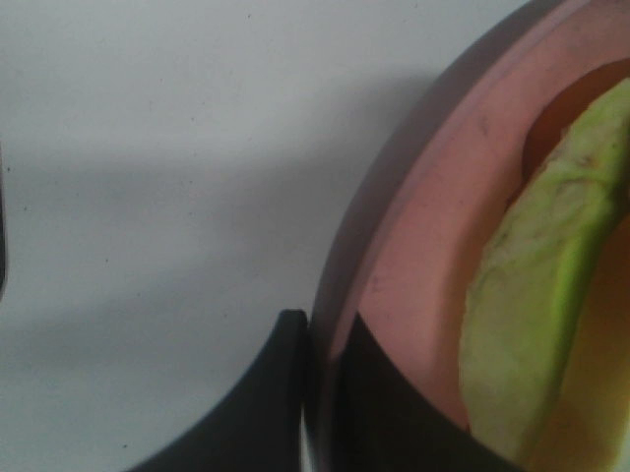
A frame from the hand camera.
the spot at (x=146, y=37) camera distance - 7.9 inches.
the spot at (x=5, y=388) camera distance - 8.6 inches.
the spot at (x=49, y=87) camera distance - 7.5 inches.
